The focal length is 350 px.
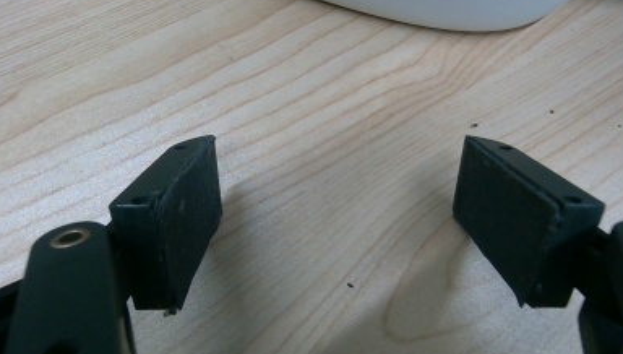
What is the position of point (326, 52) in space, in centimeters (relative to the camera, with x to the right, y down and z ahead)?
(0.6, -4.6, 13.0)

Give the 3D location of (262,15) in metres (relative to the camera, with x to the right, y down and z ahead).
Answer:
(-0.019, -0.064, 0.137)

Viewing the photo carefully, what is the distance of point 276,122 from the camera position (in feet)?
0.39

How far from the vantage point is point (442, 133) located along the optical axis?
0.12 meters

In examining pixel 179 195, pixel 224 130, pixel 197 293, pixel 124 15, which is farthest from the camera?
pixel 124 15

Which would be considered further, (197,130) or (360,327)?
(197,130)

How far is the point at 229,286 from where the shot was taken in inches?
3.79

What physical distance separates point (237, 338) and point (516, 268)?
0.07m

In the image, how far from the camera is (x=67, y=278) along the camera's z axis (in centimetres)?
5.7

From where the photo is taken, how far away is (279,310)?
3.69 inches

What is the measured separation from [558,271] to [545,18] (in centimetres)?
12.3

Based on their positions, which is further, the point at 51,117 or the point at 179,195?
the point at 51,117

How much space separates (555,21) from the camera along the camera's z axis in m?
0.14

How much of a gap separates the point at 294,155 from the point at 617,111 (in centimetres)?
11.4

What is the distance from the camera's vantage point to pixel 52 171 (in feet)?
0.36

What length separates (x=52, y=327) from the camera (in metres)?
0.05

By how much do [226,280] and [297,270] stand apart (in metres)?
0.02

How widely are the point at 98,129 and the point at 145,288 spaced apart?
0.230ft

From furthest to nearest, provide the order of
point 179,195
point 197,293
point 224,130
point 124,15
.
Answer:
point 124,15 > point 224,130 > point 197,293 > point 179,195

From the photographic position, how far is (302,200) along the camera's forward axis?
0.11 meters

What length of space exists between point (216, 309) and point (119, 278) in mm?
38

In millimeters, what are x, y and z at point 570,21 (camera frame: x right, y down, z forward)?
(104, -62, 138)

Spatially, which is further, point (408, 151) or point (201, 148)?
point (408, 151)
